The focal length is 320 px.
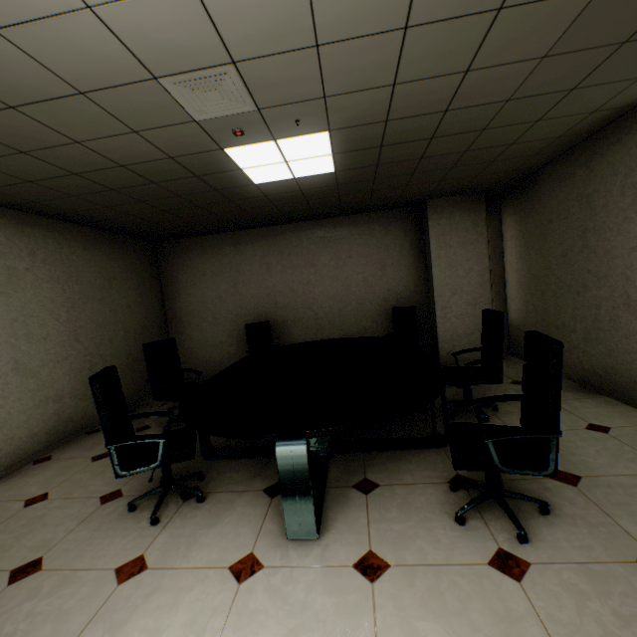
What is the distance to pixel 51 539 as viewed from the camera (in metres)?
2.36

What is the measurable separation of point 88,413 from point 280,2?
527cm

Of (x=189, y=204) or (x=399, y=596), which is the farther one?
(x=189, y=204)

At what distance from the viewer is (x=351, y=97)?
7.76ft

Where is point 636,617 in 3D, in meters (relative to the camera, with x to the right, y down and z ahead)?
(1.42, 1.33, 1.42)

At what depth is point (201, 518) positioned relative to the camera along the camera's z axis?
241 centimetres

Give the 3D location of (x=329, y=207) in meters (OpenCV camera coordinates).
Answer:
(0.20, -1.89, 5.43)

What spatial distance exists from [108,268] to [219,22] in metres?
4.78

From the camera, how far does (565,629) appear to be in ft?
4.61

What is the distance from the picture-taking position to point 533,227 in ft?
16.0

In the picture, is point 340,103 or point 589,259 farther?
point 589,259

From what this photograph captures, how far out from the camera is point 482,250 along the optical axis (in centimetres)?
561

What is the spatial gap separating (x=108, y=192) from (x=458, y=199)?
5257mm

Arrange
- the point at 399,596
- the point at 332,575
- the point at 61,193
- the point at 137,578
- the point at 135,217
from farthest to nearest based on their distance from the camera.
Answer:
the point at 135,217
the point at 61,193
the point at 137,578
the point at 332,575
the point at 399,596

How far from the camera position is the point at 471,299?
18.7 feet

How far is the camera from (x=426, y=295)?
6168 mm

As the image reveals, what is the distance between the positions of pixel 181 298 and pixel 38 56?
5281 mm

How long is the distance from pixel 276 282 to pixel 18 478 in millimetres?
4557

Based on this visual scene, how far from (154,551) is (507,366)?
5401mm

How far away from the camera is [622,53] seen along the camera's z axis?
2213mm

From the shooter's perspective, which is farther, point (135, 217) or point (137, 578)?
point (135, 217)

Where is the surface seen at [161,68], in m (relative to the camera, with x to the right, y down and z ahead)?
(-0.92, -1.47, 1.87)

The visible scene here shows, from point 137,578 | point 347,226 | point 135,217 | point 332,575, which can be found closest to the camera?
point 332,575
